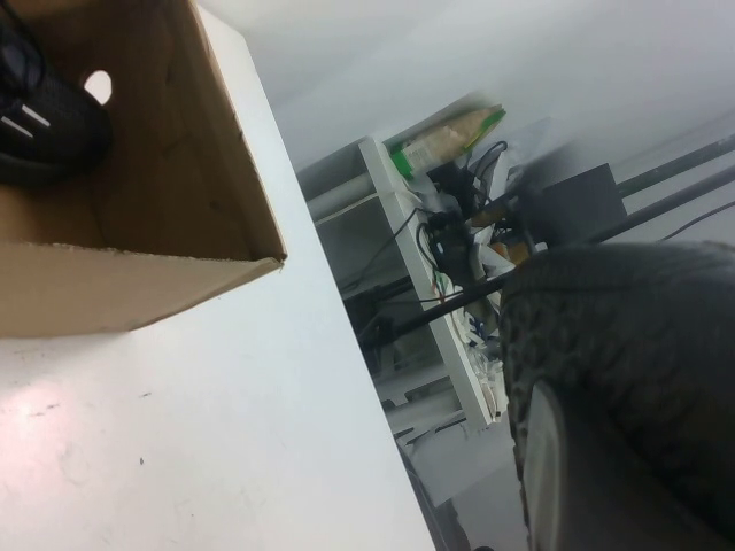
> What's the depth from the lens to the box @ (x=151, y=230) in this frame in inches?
18.6 inches
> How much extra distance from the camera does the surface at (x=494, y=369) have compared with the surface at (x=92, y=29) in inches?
37.0 inches
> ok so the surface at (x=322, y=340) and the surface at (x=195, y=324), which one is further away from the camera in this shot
the surface at (x=322, y=340)
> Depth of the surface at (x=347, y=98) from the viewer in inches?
46.3 inches
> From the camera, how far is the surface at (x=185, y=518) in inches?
17.9 inches
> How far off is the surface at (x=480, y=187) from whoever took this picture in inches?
66.3 inches
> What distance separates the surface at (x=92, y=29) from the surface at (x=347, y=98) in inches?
28.7 inches
